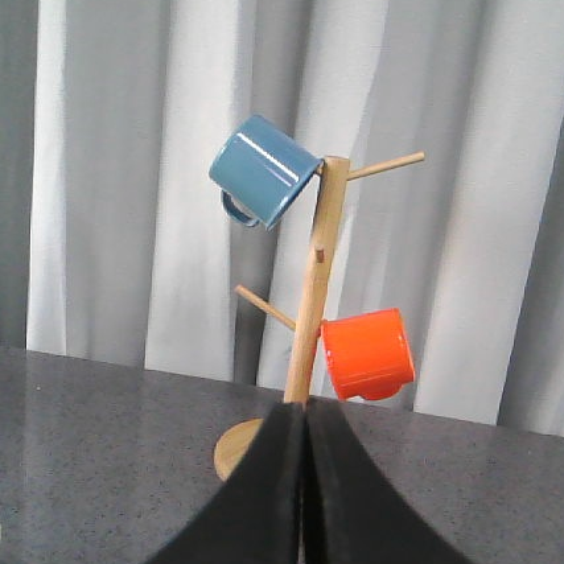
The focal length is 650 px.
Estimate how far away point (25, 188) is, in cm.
71.7
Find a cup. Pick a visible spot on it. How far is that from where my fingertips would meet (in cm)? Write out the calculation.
Where the fingertips would meet: pixel (318, 471), depth ≈ 11.7 cm
Cup: pixel (260, 169), depth ≈ 50.0 cm
Forward = object depth - fingertip depth = 50.0 - 11.7 = 38.3 cm
Right of the fingertips ≈ -3.5 cm
Down from the fingertips ≈ -12.6 cm
Total distance = √(forward² + right² + down²) = √(38.3² + (-3.5)² + (-12.6)²) = 40.5 cm
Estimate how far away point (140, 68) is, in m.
0.677
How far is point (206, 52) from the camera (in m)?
0.641
